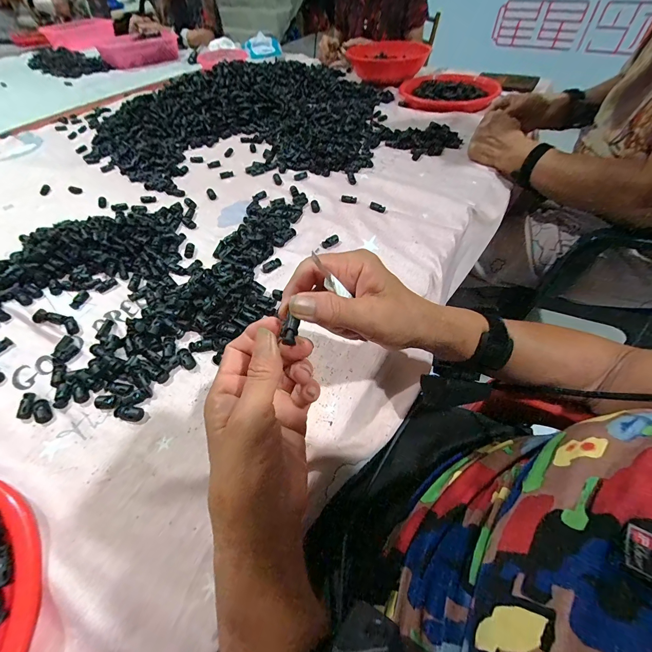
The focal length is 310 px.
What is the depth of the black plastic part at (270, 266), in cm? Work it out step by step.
Edge pixels: (261, 271), (280, 260)
True span ~ 3.2 cm
Apparent span = sqrt((280 - 261)**2 + (271 - 260)**2) = 22 px
Distance from the camera = focal length * true span / apparent span = 310 * 3.2 / 22 = 45.1 cm
